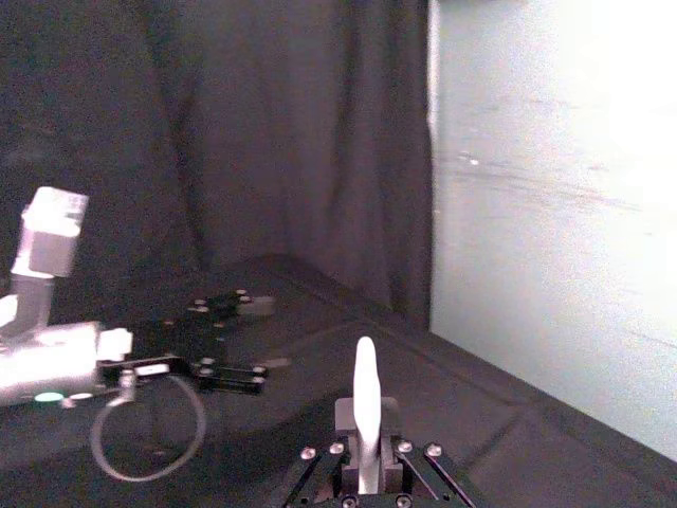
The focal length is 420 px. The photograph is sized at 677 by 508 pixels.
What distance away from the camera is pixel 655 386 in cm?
62.8

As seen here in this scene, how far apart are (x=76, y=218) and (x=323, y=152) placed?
1.838ft

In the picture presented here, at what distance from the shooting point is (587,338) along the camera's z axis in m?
0.689

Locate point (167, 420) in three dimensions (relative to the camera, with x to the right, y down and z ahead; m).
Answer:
(-0.182, 0.178, 0.442)

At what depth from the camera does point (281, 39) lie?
68.5 centimetres

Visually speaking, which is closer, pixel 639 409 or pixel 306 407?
pixel 306 407

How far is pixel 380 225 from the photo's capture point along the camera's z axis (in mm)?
865

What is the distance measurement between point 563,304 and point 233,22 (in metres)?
0.712

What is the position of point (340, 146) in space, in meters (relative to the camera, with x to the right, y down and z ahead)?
(0.004, -0.202, 0.781)

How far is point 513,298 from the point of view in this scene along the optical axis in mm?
783

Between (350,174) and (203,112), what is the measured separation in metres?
0.284

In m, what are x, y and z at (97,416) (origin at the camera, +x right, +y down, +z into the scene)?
(-0.264, 0.178, 0.454)

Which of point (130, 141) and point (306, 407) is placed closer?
point (306, 407)

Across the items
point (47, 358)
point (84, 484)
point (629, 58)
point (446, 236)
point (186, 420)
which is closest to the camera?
point (47, 358)

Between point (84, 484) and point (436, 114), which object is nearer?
point (84, 484)

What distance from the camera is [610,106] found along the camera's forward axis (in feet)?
1.863

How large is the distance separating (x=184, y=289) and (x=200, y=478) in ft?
1.230

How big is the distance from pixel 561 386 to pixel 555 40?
22.87 inches

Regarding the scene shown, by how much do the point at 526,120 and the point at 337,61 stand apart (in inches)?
12.91

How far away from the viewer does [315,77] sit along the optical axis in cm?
71.7

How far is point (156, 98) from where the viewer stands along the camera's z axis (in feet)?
2.108

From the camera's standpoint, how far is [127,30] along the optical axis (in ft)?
1.958

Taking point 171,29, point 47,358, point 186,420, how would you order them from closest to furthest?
point 47,358, point 186,420, point 171,29
